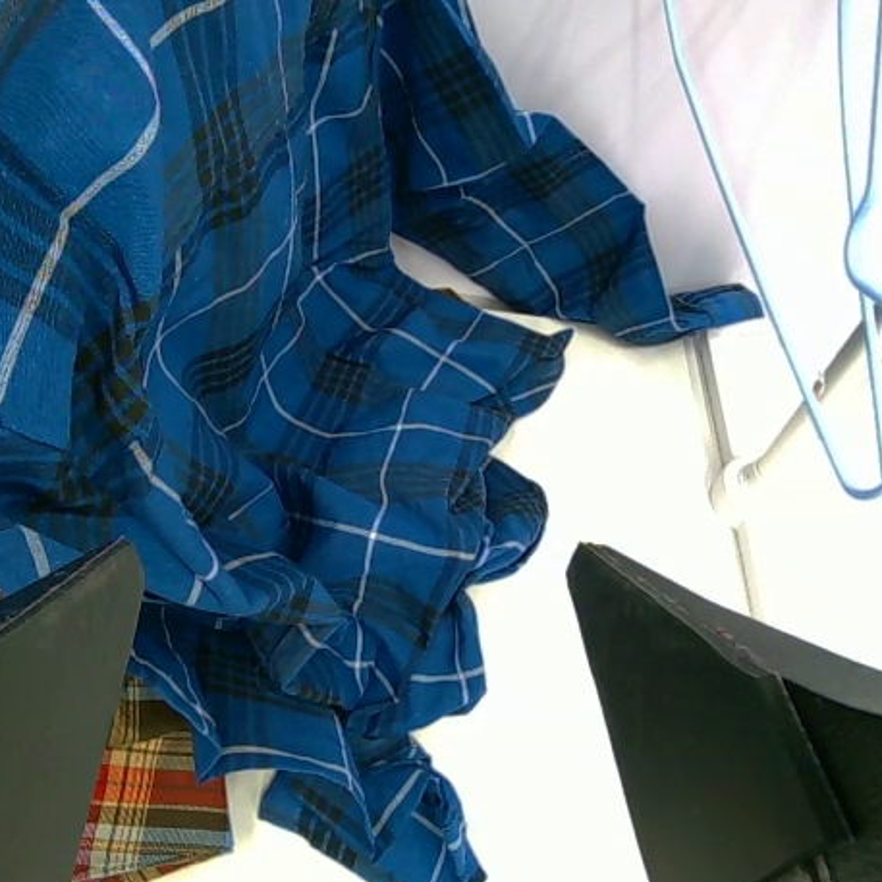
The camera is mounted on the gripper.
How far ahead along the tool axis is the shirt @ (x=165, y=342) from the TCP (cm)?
approximately 19.1 cm

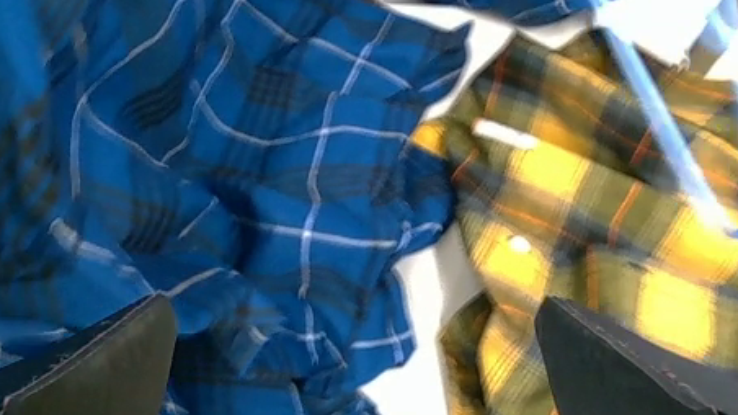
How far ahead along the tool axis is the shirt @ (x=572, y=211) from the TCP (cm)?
approximately 24.8 cm

